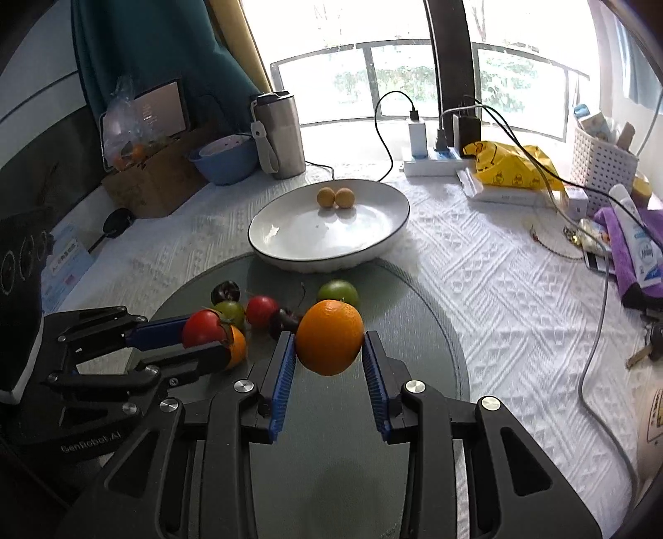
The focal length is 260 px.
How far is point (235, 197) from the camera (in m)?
0.435
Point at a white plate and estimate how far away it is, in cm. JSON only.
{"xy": [295, 234], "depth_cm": 29.3}
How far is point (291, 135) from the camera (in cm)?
40.1
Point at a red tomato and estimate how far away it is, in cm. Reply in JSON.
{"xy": [203, 328], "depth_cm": 13.7}
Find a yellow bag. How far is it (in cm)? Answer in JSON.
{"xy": [502, 165], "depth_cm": 24.2}
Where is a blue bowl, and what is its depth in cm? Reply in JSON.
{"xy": [228, 159], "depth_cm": 43.6}
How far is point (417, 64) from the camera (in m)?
1.260
